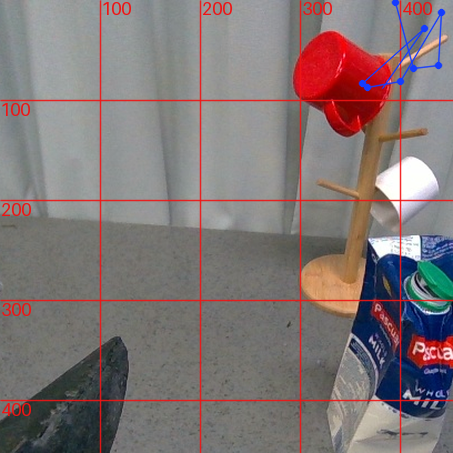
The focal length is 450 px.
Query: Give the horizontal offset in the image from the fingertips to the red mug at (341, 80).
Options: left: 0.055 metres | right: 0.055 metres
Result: right: 0.055 metres
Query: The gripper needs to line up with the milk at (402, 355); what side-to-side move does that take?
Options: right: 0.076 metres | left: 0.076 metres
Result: right: 0.076 metres
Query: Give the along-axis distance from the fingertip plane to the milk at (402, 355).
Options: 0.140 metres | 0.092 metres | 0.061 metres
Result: 0.140 metres
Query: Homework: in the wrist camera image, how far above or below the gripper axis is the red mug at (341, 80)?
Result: Up: 0.019 metres.
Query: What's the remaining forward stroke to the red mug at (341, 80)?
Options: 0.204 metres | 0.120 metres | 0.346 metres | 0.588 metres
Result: 0.346 metres
